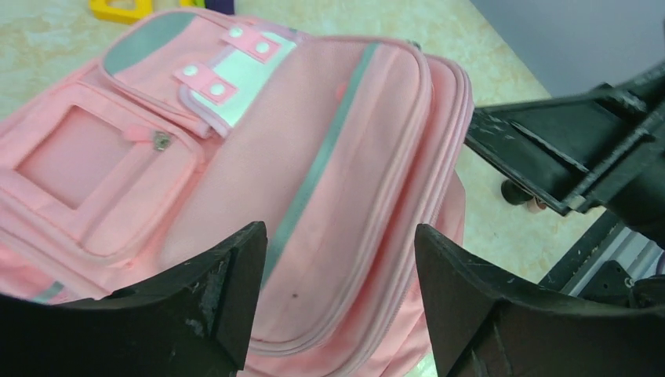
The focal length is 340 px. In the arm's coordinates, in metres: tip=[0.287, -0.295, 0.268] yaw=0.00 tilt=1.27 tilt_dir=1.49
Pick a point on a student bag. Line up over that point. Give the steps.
Student bag: at (234, 157)
Where the gripper would land: (320, 251)
Offset right in the image ≈ -0.054 m
Offset up in the image ≈ 0.071 m
Image right, in the arm's axes = (cos(yaw), sin(yaw)) = (cos(0.00), sin(0.00)) = (1.000, 0.000)
Image up, in the arm's axes = (-sin(yaw), cos(yaw)) = (0.000, 1.000)
Move = offset right × image right + offset up × image up = -0.054 × (1.000, 0.000) + 0.071 × (0.000, 1.000) = (-0.054, 0.071) m
New position = tip + move = (0.287, -0.295) + (-0.054, 0.071) = (0.233, -0.224) m
Distance to move = √((-0.054)² + 0.071²) = 0.089 m
Lined up before moving (within 0.02 m)? 0.089 ≥ 0.02, so no
